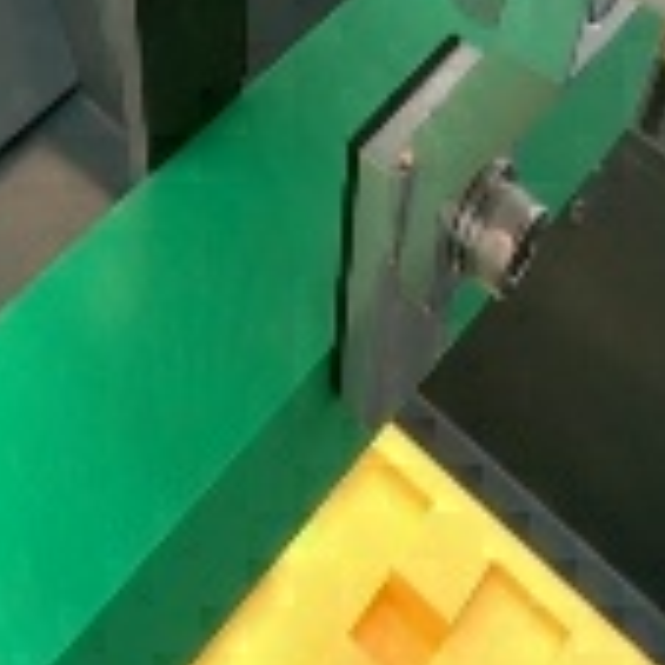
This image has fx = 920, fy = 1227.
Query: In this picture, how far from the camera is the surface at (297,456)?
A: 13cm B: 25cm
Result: A
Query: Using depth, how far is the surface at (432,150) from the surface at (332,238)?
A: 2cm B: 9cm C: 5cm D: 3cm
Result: D
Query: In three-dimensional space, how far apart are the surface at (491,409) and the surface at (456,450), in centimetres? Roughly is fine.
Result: 3cm.
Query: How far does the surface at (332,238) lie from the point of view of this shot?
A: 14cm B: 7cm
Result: A
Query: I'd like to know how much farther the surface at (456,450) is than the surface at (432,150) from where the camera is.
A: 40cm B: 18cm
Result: A
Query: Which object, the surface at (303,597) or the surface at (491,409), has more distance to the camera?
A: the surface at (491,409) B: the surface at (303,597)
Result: A
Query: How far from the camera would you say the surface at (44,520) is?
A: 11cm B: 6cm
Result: A
